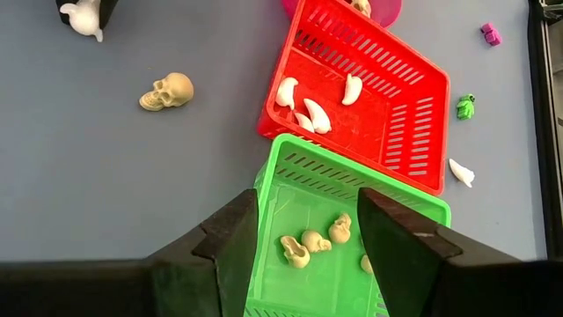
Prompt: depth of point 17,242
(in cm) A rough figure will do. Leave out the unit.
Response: 15

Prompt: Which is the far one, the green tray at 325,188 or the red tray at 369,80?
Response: red tray

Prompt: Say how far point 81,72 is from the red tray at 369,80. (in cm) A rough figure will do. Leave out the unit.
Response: 23

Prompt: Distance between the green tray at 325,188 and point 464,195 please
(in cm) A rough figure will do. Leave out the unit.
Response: 20

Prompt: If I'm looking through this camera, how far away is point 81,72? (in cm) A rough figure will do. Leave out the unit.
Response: 18

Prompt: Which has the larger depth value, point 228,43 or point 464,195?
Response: point 464,195

